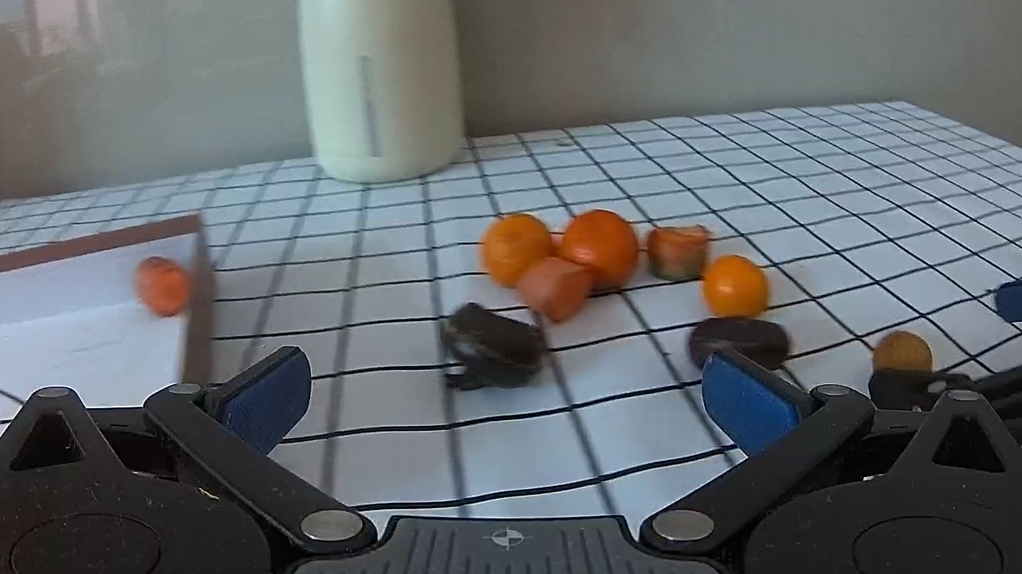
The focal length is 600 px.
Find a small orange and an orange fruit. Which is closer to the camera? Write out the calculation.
Small orange: pixel (733, 286), depth ≈ 26.1 cm
Orange fruit: pixel (515, 242), depth ≈ 30.3 cm
Depths: 26.1 < 30.3
Closer to the camera: small orange
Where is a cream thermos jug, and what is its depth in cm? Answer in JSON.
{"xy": [377, 18], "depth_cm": 43.6}
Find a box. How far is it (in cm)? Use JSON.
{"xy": [97, 347], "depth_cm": 26.2}
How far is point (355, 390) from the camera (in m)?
0.243
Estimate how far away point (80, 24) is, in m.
0.502
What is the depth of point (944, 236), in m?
0.326
